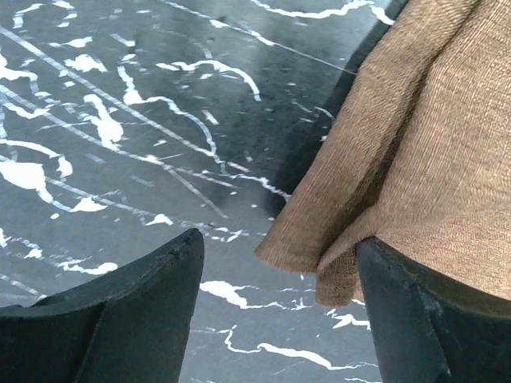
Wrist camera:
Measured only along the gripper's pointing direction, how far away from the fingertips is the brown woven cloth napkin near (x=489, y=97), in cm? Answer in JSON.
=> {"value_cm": 2}
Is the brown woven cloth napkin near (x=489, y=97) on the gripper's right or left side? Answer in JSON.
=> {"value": "right"}
